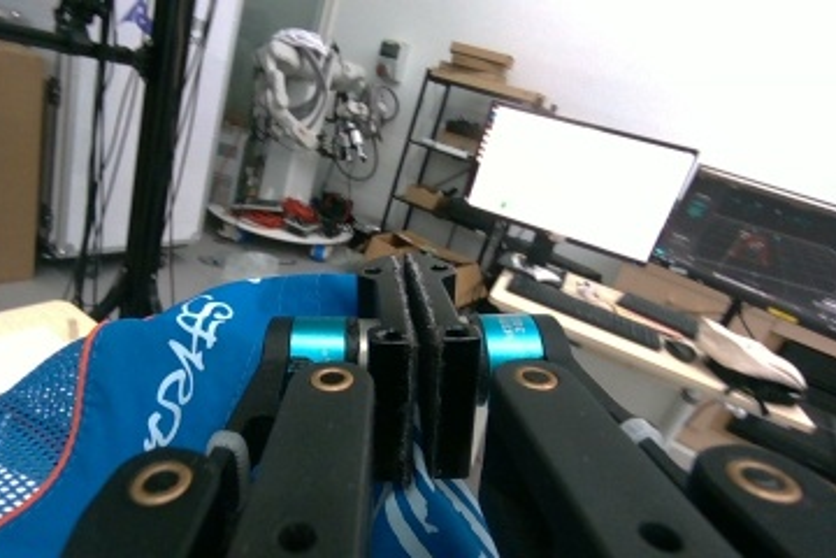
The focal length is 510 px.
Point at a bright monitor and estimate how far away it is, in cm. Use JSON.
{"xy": [581, 180], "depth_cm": 159.4}
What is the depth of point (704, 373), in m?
1.303
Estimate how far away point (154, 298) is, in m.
1.657
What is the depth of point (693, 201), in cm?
156.0
